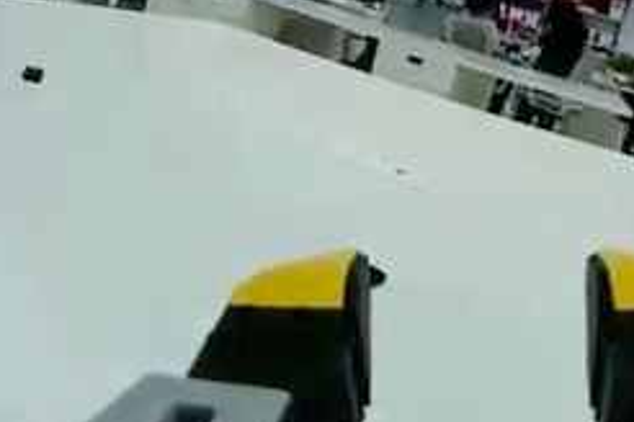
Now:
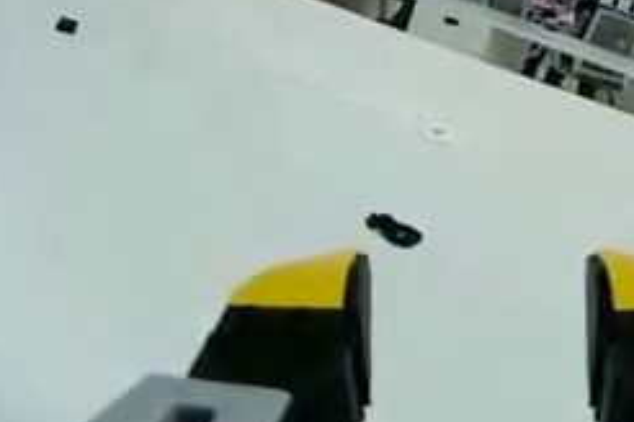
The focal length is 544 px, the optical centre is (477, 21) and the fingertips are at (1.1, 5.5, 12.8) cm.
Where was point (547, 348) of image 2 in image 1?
[528, 369]
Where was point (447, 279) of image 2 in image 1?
[422, 309]
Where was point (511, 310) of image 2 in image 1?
[489, 335]
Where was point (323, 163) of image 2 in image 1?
[292, 198]
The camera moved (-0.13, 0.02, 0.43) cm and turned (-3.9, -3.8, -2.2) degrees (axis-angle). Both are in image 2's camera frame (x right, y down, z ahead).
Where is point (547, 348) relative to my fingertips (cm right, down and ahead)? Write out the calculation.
Same point in image 1: (528, 369)
Lens distortion: too large to triangulate
Estimated depth ≈ 22.3 cm
Right of the camera ≈ 3.3 cm
Down from the camera ≈ 15.6 cm
From the fingertips = (right, down, depth) - fingertips = (3.3, 15.6, 22.3) - (1.1, 5.5, 12.8) = (2.2, 10.1, 9.5) cm
Between the fingers? no
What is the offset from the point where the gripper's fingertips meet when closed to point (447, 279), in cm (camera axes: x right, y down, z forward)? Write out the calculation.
Same point in image 1: (422, 309)
Lens distortion: too large to triangulate
Estimated depth ≈ 26.3 cm
Right of the camera ≈ -1.6 cm
Down from the camera ≈ 13.6 cm
From the fingertips = (right, down, depth) - fingertips = (-1.6, 13.6, 26.3) - (1.1, 5.5, 12.8) = (-2.7, 8.1, 13.5) cm
Between the fingers? no
